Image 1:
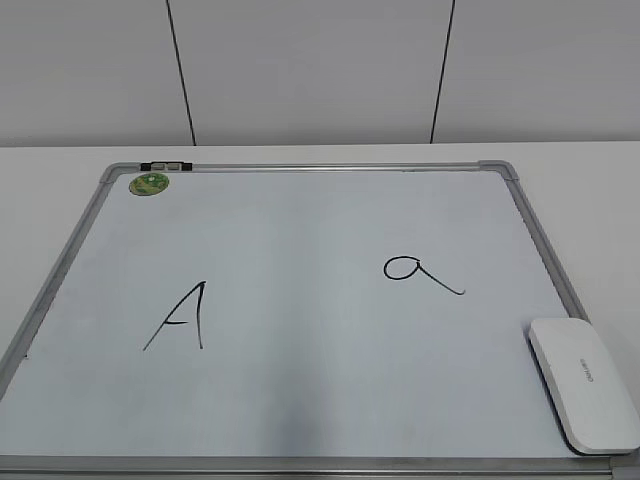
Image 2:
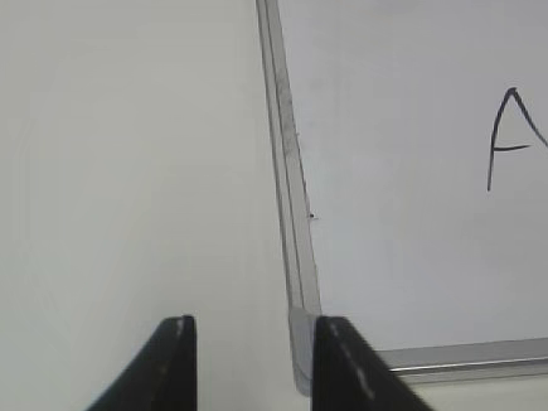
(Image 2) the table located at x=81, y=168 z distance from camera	46.9 cm
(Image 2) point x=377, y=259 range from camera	39.9 cm
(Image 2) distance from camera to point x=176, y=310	38.9 cm
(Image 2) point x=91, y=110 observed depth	50.7 cm
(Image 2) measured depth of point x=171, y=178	45.6 cm
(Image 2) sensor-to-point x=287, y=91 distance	49.9 cm
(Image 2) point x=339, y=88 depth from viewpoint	49.7 cm
